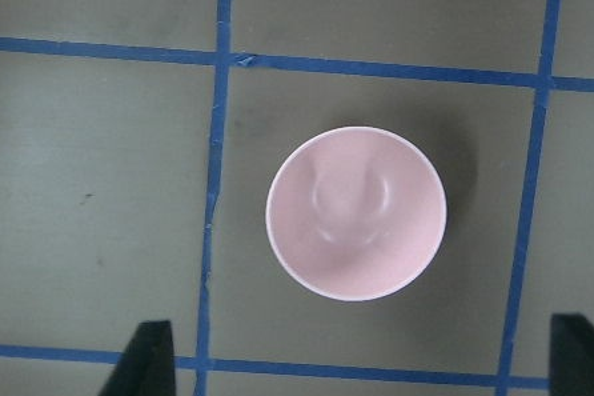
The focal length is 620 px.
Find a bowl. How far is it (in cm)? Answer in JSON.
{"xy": [354, 216], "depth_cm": 46.4}
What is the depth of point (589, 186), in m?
0.464
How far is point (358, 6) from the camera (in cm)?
44.3
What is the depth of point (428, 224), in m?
0.422
